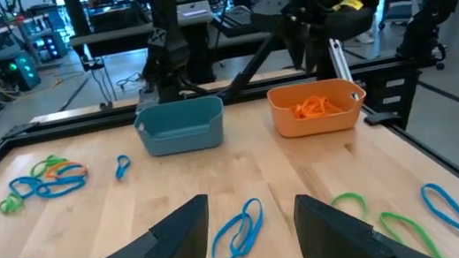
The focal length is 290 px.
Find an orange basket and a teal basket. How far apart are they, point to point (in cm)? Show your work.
Orange basket: pixel (344, 94), depth ~ 52.5 cm
Teal basket: pixel (179, 126), depth ~ 56.4 cm
Offset in the image plane ~ 31.5 cm
Depth offset = 56.4 - 52.5 = 3.9 cm
Total distance = sqrt(offset in the image plane**2 + depth offset**2) = sqrt(31.5**2 + 3.9**2) = 31.7 cm
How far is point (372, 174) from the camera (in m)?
0.388
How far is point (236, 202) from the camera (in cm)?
37.9
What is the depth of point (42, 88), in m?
4.141
